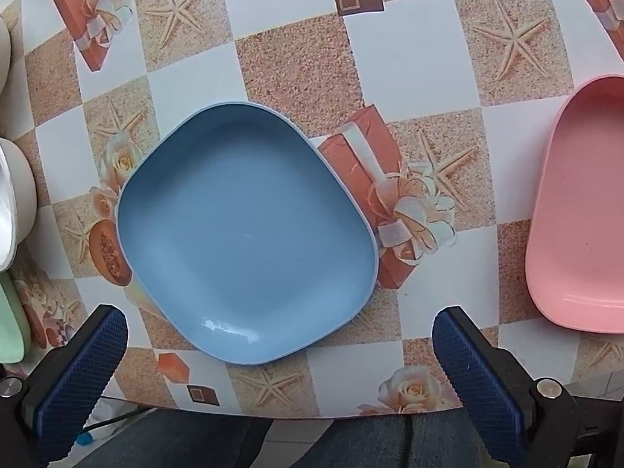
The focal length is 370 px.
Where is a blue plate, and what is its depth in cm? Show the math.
Location: (246, 240)
Opposite edges: (166, 137), (322, 337)
Size in pixels = √((322 − 166)² + (337 − 137)²) = 254 px
True size ≈ 14.4 cm
Depth = focal length × true size ÷ size in pixels = 370 × 14.4 ÷ 254 = 21.0 cm
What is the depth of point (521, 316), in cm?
18.5
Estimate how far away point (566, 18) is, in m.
0.142
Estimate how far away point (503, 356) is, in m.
0.075
